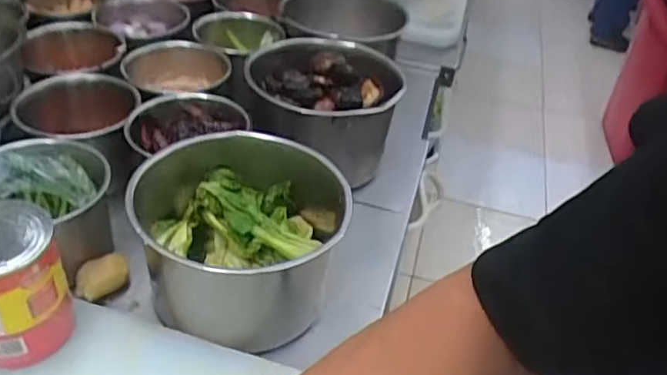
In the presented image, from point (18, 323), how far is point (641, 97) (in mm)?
2316

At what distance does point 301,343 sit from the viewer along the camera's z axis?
0.503 metres

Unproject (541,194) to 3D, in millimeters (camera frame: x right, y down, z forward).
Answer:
(925, 31, 2619)

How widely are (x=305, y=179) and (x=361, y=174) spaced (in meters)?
0.144

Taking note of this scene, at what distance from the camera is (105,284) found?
504 millimetres

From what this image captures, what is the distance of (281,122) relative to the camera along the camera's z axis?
2.019 feet

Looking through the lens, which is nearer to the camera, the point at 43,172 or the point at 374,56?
the point at 43,172

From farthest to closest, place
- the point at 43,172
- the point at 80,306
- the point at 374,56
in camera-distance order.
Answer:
the point at 374,56, the point at 43,172, the point at 80,306

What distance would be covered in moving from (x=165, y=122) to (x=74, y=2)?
0.327 metres

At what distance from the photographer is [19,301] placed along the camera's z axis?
1.290 feet

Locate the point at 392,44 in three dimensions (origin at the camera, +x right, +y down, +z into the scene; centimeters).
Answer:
(8.0, -19.2, 79.4)

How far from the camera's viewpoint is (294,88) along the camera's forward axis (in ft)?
2.094

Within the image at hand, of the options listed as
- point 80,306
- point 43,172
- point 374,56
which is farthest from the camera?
point 374,56

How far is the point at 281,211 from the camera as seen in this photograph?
1.790 ft

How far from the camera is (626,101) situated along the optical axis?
220.7 centimetres

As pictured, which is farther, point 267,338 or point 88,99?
point 88,99

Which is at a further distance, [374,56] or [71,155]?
[374,56]

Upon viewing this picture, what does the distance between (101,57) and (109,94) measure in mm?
118

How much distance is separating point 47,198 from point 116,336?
16.0 centimetres

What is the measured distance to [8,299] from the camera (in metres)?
0.388

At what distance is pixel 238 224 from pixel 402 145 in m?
0.358

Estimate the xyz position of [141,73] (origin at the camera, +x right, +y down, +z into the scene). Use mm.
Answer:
(-242, -143, 744)

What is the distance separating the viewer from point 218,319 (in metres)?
0.490
